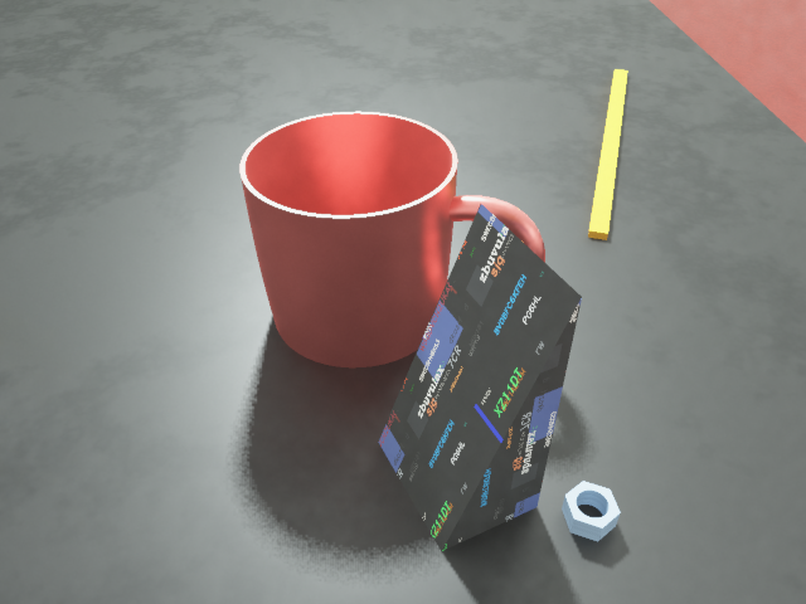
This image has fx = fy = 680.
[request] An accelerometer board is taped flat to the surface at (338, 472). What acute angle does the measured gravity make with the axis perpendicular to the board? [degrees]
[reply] 0 deg.
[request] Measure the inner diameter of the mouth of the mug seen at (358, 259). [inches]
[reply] 3.2 inches.
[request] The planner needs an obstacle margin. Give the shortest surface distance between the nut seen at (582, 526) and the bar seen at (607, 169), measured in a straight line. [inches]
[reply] 6.4 inches.
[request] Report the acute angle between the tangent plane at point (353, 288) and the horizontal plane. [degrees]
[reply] 88 deg.
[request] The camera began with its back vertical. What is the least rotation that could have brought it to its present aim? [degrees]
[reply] 40 deg.
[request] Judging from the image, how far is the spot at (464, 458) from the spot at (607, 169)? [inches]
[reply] 10.0 inches.
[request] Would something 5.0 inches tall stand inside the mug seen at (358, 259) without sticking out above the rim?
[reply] Nope.
